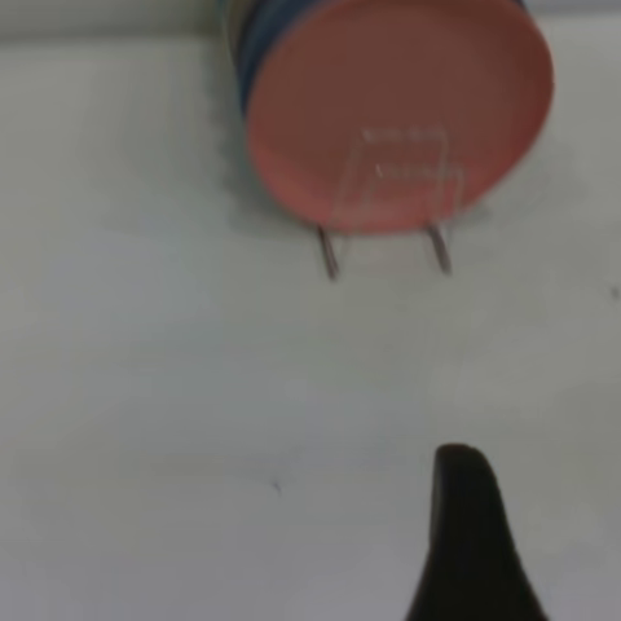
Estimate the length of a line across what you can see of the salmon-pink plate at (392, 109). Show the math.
Physical size ≈ 19.5 cm
Edges: (247, 116), (545, 116)
Size in pixels = 545 - 247 = 298 px
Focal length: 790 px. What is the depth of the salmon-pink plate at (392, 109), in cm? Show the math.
Distance from the camera = focal length · physical size / size in pixels = 790 · 19.5 / 298 = 51.7 cm
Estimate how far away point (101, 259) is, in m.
0.542
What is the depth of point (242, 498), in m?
0.454
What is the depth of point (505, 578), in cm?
9.0
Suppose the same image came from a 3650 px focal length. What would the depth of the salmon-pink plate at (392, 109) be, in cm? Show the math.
Distance from the camera = focal length · physical size / size in pixels = 3650 · 19.5 / 298 = 238.8 cm
